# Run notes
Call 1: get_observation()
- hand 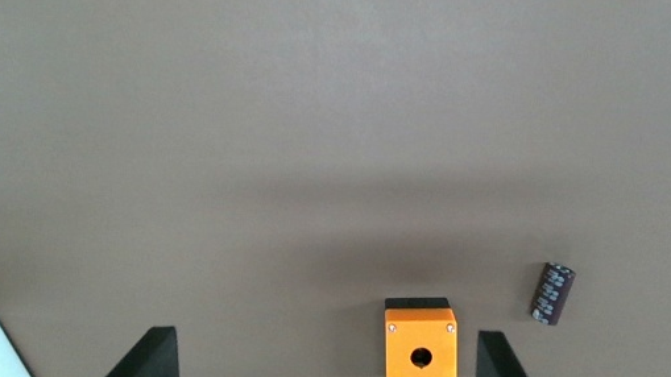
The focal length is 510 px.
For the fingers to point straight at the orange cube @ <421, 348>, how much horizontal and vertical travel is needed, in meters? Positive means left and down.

(-0.072, 0.181)

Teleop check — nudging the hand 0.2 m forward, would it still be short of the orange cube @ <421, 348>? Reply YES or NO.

YES

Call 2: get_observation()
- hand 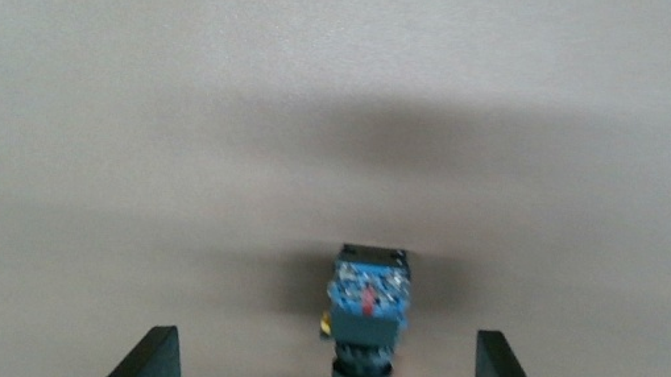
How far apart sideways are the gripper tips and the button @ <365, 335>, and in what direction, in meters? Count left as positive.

-0.011

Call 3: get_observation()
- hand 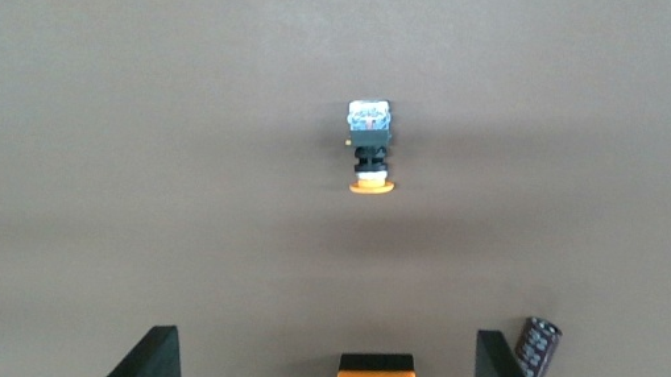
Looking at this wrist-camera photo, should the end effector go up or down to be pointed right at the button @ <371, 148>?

up

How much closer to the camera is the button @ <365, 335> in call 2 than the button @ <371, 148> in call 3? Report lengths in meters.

0.214

